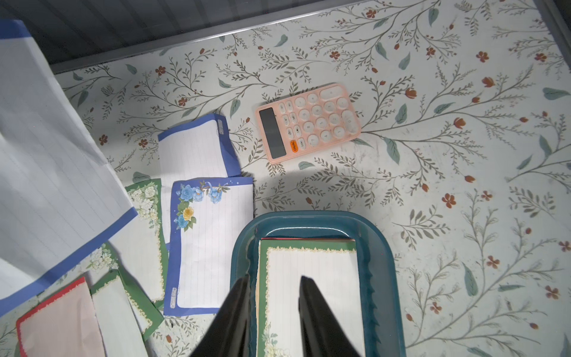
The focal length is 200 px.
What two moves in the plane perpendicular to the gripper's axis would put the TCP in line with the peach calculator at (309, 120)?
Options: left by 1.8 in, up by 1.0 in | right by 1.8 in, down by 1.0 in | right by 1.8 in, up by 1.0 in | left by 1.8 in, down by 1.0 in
right by 1.8 in, up by 1.0 in
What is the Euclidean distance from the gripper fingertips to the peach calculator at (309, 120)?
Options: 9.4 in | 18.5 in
9.4 in
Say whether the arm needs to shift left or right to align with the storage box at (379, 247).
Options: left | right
right
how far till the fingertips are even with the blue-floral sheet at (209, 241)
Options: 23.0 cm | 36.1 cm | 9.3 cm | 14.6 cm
14.6 cm
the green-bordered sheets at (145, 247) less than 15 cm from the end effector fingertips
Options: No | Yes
No
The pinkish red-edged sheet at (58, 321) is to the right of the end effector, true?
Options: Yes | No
No
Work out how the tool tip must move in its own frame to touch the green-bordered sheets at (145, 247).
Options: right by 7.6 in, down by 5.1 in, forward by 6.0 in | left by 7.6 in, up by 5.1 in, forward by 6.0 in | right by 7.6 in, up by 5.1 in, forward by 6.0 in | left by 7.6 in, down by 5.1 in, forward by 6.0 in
left by 7.6 in, down by 5.1 in, forward by 6.0 in
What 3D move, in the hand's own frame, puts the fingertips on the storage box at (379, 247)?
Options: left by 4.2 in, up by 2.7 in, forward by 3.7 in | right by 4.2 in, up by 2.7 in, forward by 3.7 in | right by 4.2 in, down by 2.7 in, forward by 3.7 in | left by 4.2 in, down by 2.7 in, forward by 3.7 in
right by 4.2 in, down by 2.7 in, forward by 3.7 in
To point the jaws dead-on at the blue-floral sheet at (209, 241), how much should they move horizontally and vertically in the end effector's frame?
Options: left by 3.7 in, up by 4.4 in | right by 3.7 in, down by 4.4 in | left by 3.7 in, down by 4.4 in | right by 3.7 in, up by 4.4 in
left by 3.7 in, down by 4.4 in
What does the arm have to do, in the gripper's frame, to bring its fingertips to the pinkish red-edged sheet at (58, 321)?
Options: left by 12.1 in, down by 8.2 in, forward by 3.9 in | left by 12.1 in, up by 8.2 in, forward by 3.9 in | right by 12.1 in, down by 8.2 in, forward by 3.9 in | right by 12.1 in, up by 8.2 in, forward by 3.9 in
left by 12.1 in, down by 8.2 in, forward by 3.9 in
